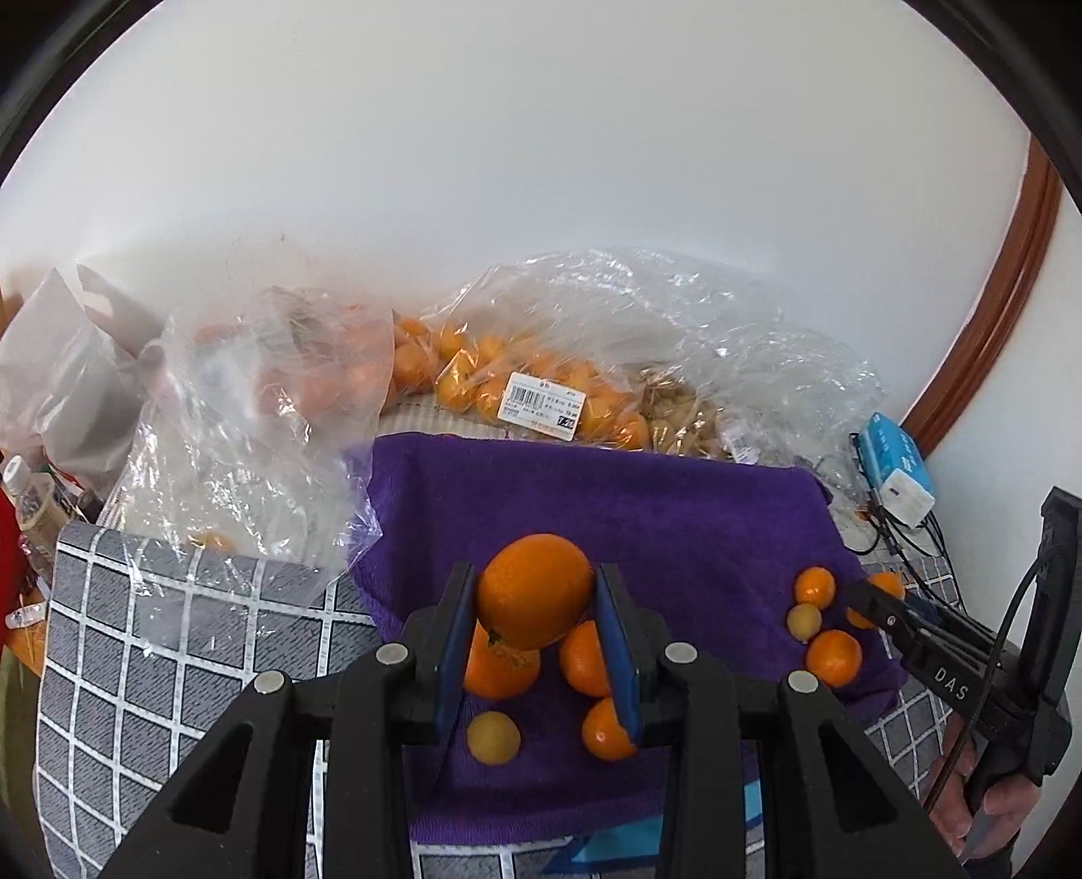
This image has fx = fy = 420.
Q1. Scanning the photo from top to bottom, do you reach the orange near (535, 590) before the small yellow fruit near (494, 740)?
A1. yes

Q2. Is a leftward sweep from the image centre the one that risks meeting the purple towel near (711, 544)?
A2. no

Q3. From the point of view of a person staring straight into this camera, is the purple towel near (711, 544) toward their left or right?
A3. left

